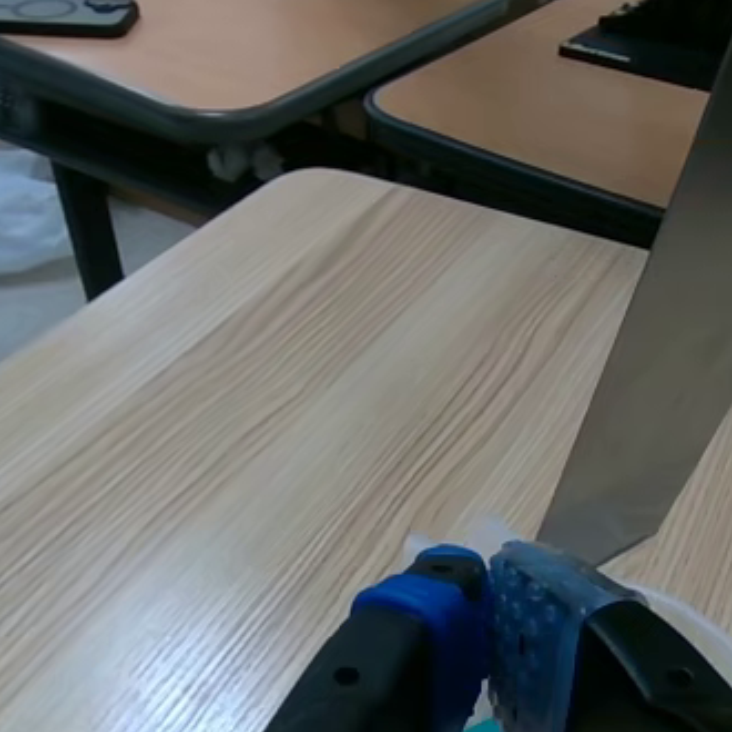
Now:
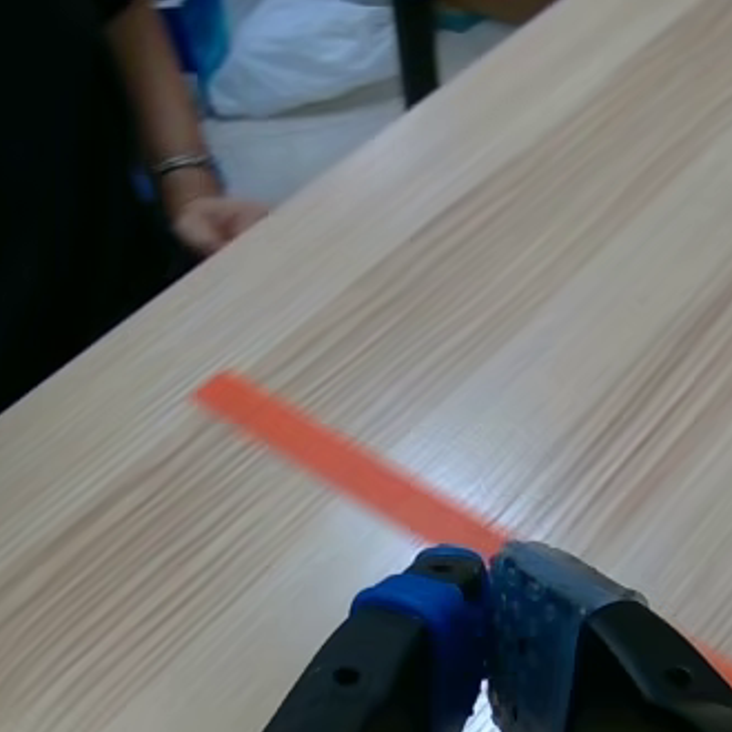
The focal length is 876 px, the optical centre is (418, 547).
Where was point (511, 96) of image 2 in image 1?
[19, 416]
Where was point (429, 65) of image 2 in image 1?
[102, 257]
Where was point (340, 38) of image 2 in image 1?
[28, 214]
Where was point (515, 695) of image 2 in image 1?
on the gripper
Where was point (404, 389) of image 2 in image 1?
out of view
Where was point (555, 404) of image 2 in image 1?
out of view
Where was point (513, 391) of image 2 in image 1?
out of view
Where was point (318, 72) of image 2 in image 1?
[4, 245]
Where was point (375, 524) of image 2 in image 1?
out of view
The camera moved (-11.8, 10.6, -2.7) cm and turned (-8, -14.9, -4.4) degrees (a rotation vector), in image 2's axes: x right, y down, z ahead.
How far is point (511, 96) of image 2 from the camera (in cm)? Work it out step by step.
Match in image 1: (19, 416)
Lens distortion: small
Corrected for the turn = (19, 416) rotated by (8, 14.9, 4.4) degrees = (277, 282)
Shift in x = 277 - 511 = -234 px
Pixels from centre = 277 - 418 = -141 px
Depth = (focal length * move right - pixels from centre * move ahead) / shift = (876 * (-11.8) - (-141) * (-2.7)) / (-234) = (-10336.8 - 380.7) / (-234) = -10717.5 / (-234) = 45.8 cm
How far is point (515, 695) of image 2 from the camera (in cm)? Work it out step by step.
Match in image 1: it moves with the camera, so can't triangulate
Depth ~ 10.8 cm
